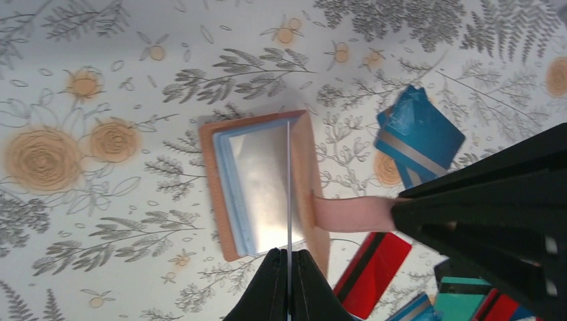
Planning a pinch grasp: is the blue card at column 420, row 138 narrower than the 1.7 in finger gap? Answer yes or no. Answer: No
